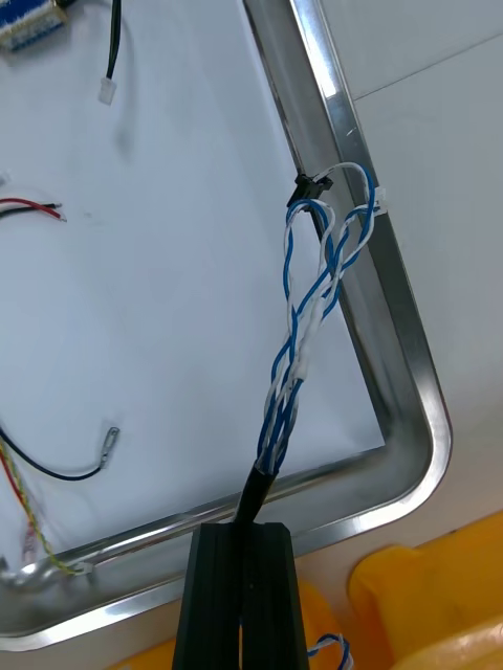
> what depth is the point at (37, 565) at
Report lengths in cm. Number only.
22.2
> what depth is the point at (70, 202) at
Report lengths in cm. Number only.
18.9
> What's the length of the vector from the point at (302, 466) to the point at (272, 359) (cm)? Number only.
6.0
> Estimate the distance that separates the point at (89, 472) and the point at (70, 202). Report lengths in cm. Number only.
13.5
